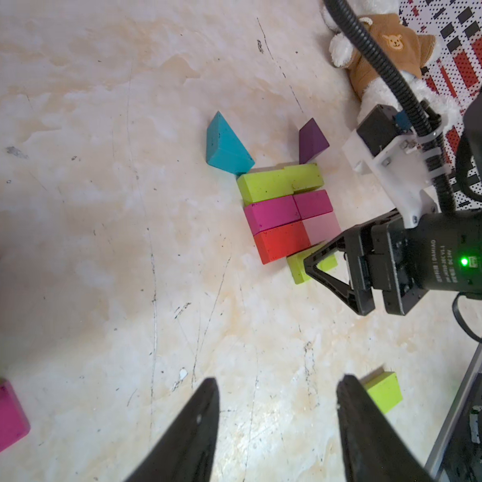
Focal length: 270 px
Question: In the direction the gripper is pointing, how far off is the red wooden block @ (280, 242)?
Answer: Still 185 mm.

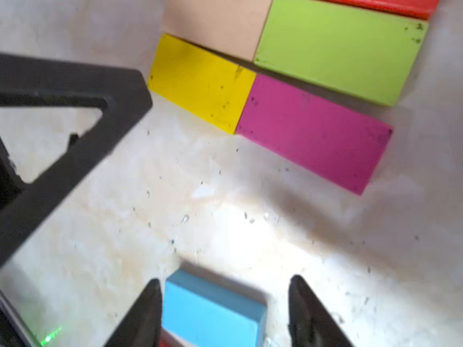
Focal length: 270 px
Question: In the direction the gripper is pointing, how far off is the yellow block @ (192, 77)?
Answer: Still 76 mm.

